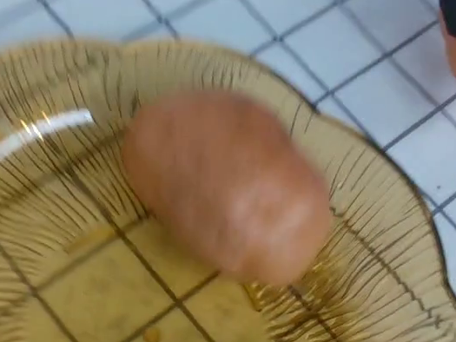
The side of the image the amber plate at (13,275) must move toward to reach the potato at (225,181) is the right.
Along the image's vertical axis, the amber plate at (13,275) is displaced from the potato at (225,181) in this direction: down.
